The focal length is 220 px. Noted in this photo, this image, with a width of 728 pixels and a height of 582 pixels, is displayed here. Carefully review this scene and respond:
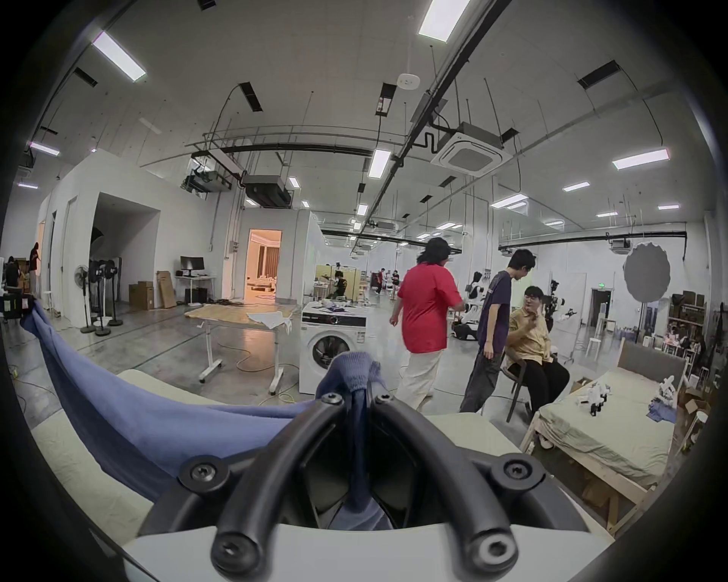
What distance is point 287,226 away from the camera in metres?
6.423

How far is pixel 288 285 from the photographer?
658.5cm

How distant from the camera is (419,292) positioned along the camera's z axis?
1.556 meters

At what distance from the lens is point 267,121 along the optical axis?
4.334 meters

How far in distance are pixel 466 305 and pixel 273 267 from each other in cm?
590.8

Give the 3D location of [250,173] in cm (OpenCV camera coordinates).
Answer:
(-353.1, -368.0, 545.7)

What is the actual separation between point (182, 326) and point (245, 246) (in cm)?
387.5

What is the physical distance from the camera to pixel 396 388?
228.9cm

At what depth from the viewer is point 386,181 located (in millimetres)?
4988

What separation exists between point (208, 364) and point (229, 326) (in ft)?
3.167

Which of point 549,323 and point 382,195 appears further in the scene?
point 382,195

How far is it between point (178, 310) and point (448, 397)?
5717mm

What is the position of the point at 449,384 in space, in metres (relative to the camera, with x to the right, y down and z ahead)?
(1.064, 1.161, 2.387)

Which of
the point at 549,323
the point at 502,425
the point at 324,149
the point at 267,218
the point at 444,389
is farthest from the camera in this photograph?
the point at 267,218

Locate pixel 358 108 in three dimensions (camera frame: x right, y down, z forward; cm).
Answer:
(-14.1, -448.1, 403.0)

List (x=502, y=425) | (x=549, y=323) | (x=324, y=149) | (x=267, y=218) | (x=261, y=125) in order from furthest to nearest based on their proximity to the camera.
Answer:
(x=267, y=218), (x=261, y=125), (x=324, y=149), (x=549, y=323), (x=502, y=425)

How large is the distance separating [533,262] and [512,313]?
2.289ft

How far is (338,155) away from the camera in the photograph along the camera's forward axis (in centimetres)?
644.5

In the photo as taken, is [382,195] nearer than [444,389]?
No

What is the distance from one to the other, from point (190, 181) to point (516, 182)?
1045.4 cm

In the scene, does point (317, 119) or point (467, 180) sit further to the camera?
point (467, 180)

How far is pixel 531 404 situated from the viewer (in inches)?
51.26

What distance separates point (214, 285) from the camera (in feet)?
18.057
